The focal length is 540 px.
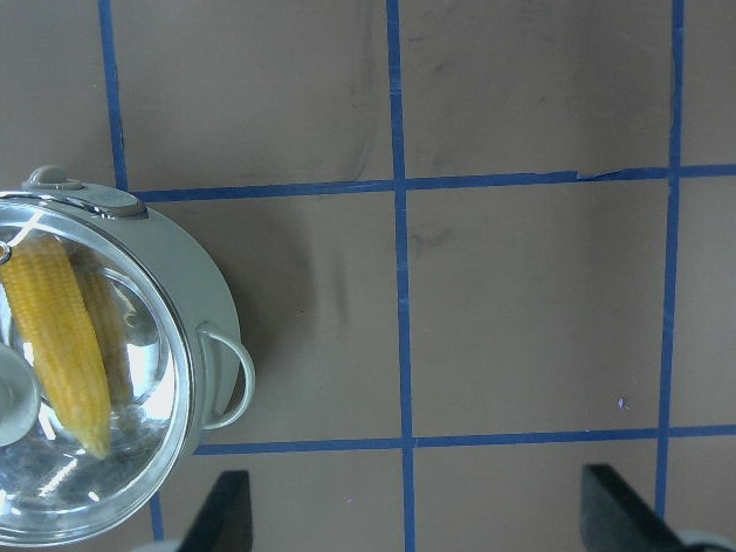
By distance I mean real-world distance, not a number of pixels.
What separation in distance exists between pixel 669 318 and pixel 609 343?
0.190ft

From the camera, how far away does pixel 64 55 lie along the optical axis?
459 mm

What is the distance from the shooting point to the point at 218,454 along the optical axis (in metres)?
0.511

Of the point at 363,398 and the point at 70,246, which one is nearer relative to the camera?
the point at 70,246

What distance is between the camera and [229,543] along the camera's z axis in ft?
0.409

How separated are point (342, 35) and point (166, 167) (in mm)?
188

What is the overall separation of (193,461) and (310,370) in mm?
144

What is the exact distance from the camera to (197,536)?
11.2cm

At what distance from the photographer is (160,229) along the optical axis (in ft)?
1.343

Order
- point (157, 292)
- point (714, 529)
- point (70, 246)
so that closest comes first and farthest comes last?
point (157, 292) → point (70, 246) → point (714, 529)

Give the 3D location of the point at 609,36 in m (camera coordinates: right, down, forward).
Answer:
(0.200, -0.199, 0.444)

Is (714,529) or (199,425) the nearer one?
(199,425)

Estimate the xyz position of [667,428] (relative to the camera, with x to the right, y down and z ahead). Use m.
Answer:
(0.277, 0.142, 0.496)

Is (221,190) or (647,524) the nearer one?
(647,524)

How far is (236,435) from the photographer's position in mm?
508

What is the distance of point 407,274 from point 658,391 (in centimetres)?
25.4

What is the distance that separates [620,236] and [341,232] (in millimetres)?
245

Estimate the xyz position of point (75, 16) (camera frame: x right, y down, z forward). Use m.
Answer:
(-0.245, -0.217, 0.454)

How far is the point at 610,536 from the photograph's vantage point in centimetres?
12.6

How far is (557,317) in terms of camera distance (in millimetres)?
482

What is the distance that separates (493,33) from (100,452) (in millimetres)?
448

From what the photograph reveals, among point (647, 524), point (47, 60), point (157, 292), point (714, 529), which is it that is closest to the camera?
point (647, 524)

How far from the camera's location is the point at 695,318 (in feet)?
1.572
